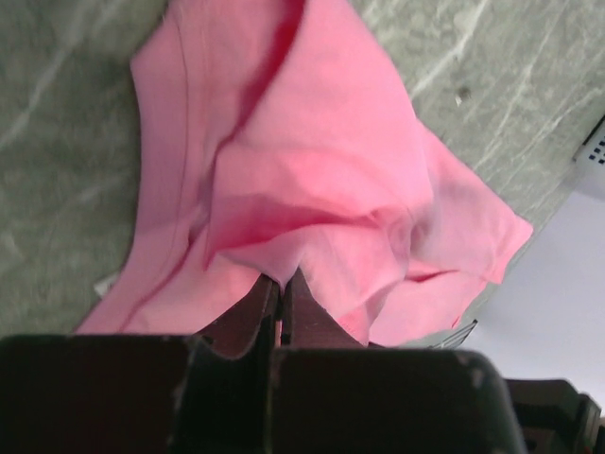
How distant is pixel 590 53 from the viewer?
0.35m

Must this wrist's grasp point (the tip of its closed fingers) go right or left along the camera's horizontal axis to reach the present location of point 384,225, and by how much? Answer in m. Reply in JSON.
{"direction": "right", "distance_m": 0.054}

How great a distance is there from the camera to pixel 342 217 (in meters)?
0.19

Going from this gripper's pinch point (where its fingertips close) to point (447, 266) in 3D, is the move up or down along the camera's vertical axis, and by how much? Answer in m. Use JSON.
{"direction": "down", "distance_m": 0.024}

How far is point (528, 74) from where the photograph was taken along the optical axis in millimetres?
295

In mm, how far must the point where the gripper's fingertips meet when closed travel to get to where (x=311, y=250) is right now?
26

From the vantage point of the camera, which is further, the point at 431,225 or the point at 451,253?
the point at 451,253

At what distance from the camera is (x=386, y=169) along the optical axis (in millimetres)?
182

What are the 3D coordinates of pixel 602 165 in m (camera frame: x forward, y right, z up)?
(0.504, 0.415, 0.089)

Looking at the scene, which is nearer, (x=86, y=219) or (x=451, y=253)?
(x=86, y=219)

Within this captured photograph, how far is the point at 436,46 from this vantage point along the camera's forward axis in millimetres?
205

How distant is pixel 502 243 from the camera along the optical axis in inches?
20.56

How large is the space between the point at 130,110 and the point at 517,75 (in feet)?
0.94

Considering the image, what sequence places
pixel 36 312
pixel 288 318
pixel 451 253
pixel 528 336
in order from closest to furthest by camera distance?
1. pixel 288 318
2. pixel 36 312
3. pixel 451 253
4. pixel 528 336

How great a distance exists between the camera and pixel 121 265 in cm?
15.9

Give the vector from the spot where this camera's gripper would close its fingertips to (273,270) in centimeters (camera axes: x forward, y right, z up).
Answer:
(-1.3, -0.4, 0.2)

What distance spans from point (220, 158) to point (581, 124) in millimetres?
525

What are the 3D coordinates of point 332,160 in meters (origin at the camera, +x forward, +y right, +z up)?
(0.164, 0.014, 0.030)

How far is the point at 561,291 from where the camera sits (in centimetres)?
74.3

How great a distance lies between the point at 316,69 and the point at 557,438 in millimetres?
204

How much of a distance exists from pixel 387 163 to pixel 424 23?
78mm

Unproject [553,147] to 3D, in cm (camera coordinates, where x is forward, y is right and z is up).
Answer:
(45.2, 31.2, 10.2)

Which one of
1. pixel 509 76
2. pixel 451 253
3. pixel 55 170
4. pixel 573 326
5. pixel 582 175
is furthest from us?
pixel 573 326

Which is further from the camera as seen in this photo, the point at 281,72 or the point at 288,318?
the point at 281,72

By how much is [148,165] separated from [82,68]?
3.8 cm

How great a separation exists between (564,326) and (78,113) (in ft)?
2.97

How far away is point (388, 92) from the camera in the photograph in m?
0.15
